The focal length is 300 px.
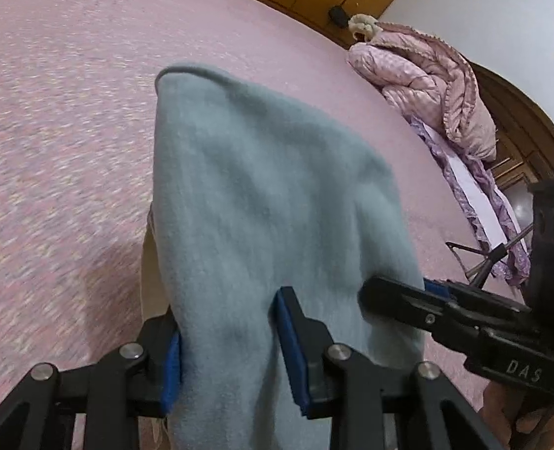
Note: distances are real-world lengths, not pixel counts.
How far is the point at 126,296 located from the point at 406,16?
283.8 centimetres

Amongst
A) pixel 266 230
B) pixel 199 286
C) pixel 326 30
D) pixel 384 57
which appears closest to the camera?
pixel 199 286

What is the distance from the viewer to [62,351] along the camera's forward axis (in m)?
0.134

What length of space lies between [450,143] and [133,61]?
1.129 meters

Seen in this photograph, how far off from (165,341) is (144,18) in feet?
1.816

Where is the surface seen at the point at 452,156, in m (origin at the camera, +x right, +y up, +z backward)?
(0.660, 0.239, -0.968)

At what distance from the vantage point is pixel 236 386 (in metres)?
0.093

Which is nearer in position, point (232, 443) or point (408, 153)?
point (232, 443)

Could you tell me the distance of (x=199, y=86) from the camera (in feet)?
0.398

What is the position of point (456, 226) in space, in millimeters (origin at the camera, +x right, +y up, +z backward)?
(479, -8, -701)

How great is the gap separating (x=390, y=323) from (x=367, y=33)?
2051 millimetres

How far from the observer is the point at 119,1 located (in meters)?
0.409

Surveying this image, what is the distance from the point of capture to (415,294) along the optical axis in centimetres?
14.5

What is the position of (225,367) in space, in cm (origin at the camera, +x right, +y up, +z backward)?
(-1.6, -4.8, -9.3)

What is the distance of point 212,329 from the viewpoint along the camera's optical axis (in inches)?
3.68

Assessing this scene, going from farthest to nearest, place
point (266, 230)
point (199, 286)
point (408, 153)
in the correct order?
point (408, 153), point (266, 230), point (199, 286)

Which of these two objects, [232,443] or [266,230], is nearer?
[232,443]

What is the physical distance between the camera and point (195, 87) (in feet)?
0.394

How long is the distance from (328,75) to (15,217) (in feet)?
2.659

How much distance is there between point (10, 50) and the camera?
20.7cm

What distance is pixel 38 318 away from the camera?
0.437ft

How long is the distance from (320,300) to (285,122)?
0.274 feet

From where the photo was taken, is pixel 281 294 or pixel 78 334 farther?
pixel 78 334
